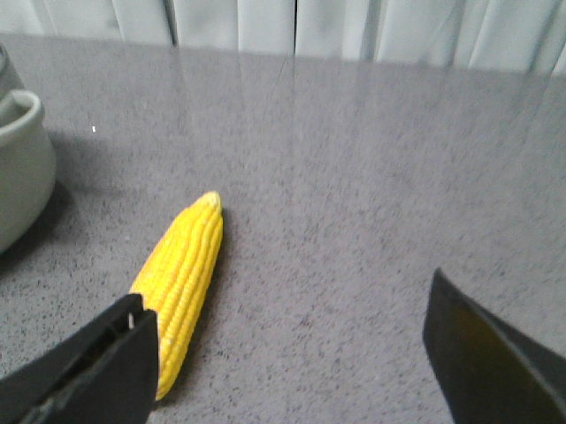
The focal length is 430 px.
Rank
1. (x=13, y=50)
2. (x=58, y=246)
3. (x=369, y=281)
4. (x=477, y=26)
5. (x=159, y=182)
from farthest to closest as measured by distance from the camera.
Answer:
(x=13, y=50), (x=477, y=26), (x=159, y=182), (x=58, y=246), (x=369, y=281)

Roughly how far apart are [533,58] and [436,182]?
35.0 cm

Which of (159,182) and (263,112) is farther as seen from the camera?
(263,112)

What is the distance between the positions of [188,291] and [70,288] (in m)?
0.11

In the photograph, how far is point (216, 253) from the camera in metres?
0.34

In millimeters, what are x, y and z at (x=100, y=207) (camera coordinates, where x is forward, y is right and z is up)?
(415, -171, -5)

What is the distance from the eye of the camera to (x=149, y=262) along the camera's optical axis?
0.31 metres

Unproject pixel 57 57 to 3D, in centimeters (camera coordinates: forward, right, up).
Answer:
(67.0, -33.9, 22.0)

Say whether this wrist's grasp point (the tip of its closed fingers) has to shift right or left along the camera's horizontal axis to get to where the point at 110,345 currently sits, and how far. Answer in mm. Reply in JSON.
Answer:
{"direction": "left", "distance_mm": 38}

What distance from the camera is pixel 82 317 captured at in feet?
1.06

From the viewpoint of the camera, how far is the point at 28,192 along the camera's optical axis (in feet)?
1.17

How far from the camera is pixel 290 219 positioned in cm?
40.6

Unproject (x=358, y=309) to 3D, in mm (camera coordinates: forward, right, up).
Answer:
(332, 60, -82)

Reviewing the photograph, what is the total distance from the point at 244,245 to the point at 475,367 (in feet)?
0.99

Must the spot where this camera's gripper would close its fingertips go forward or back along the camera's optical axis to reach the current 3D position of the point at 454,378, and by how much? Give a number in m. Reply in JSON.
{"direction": "back", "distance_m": 0.018}

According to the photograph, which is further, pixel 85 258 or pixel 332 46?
pixel 332 46

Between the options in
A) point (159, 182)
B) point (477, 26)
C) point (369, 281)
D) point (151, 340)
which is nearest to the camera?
point (151, 340)

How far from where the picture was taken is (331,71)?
2.149ft

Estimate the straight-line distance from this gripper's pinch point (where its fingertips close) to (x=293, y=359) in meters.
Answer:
0.20

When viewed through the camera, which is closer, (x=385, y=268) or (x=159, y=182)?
(x=385, y=268)

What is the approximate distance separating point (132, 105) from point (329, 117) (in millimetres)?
253

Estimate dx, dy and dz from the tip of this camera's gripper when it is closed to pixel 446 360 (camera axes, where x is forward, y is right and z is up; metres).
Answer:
(-0.014, 0.036, -0.005)

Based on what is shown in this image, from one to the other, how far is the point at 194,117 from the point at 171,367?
1.151 ft

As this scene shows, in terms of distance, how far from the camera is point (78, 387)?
77 mm

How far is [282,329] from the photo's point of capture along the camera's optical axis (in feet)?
1.05

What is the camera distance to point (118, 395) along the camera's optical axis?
0.305 ft

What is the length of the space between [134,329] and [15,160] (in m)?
0.30
